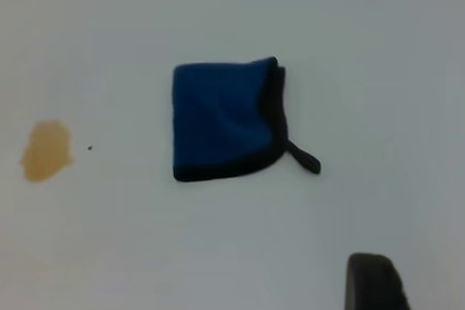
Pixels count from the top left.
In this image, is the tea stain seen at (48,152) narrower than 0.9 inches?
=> No.
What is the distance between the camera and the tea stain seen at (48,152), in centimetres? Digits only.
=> 61.6
